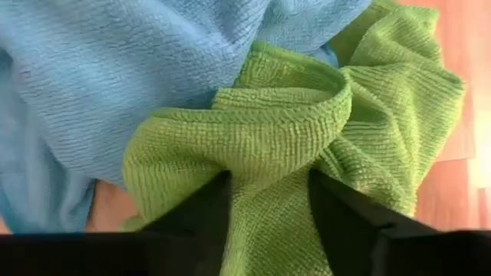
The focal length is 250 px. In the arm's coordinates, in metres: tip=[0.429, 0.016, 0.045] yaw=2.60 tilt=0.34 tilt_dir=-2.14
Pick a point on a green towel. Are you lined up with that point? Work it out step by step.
Green towel: pixel (368, 131)
Spot straight below the gripper: (274, 180)
Offset right in the image ≈ 0.042 m
Offset up in the image ≈ 0.022 m
Image right, in the arm's axes = (cos(yaw), sin(yaw)) = (cos(2.60), sin(2.60)) = (-0.857, 0.516)
Image up, in the arm's axes = (-sin(yaw), cos(yaw)) = (-0.516, -0.857)
Move = offset right × image right + offset up × image up = 0.042 × (-0.857, 0.516) + 0.022 × (-0.516, -0.857) = (-0.047, 0.003) m
Target = tip + move = (0.429, 0.016) + (-0.047, 0.003) = (0.382, 0.019) m
Distance to move = √((-0.047)² + 0.003²) = 0.047 m
Lined up (within 0.02 m)? 0.047 ≥ 0.02, so no
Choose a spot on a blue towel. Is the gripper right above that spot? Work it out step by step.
Blue towel: pixel (115, 69)
Spot straight below the gripper: (274, 180)
Offset right in the image ≈ -0.063 m
Offset up in the image ≈ 0.045 m
Image right, in the arm's axes = (cos(yaw), sin(yaw)) = (cos(2.60), sin(2.60)) = (-0.857, 0.516)
Image up, in the arm's axes = (-sin(yaw), cos(yaw)) = (-0.516, -0.857)
Move = offset right × image right + offset up × image up = -0.063 × (-0.857, 0.516) + 0.045 × (-0.516, -0.857) = (0.031, -0.071) m
Target = tip + move = (0.429, 0.016) + (0.031, -0.071) = (0.460, -0.055) m
Distance to move = √(0.031² + (-0.071)²) = 0.077 m
Lined up (within 0.02 m)? 0.077 ≥ 0.02, so no
